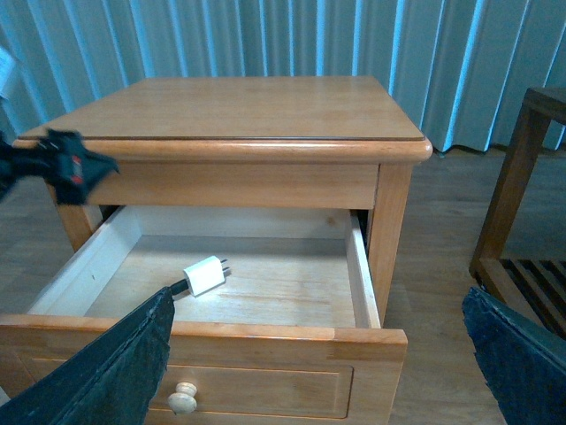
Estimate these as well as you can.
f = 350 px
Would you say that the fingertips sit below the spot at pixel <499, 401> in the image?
no

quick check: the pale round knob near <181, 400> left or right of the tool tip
left

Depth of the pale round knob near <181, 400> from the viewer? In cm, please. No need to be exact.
27 cm

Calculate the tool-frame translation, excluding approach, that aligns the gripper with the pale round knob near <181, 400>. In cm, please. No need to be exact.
9 cm to the left, 19 cm down

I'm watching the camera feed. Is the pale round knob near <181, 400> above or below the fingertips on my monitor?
below

